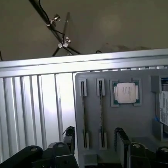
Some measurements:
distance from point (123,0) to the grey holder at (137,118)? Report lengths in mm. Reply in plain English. roughly 1131 millimetres
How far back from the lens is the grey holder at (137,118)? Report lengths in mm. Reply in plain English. It's 323 millimetres away.
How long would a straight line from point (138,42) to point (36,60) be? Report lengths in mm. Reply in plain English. About 1025 millimetres, straight-line.
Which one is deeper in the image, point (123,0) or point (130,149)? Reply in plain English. Point (123,0) is more distant.
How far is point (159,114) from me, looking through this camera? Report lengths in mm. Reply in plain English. I'd estimate 304 millimetres.
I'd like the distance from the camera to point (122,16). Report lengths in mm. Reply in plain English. I'd say 1175 millimetres.
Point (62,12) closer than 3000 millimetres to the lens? Yes
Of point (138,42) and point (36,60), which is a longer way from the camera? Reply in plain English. Looks like point (138,42).
